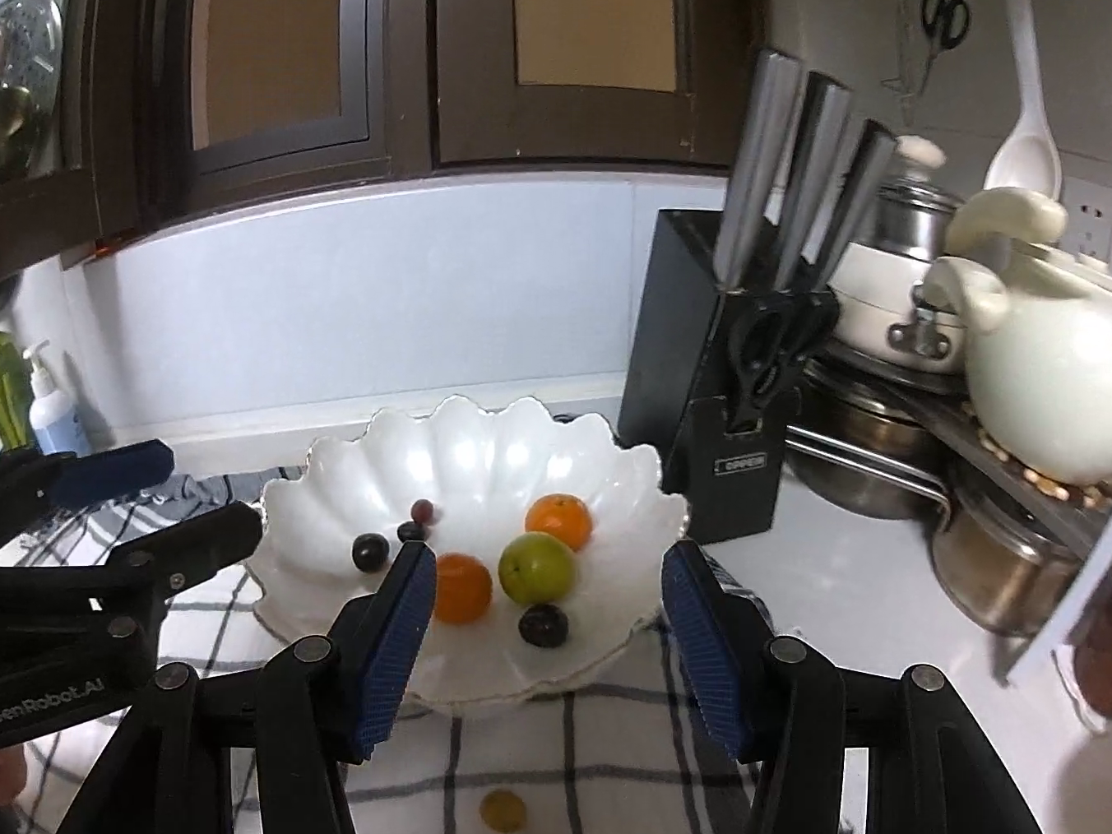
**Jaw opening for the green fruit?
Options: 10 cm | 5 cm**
5 cm

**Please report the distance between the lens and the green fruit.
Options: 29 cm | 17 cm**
29 cm

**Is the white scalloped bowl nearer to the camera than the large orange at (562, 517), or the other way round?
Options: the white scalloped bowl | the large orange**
the large orange

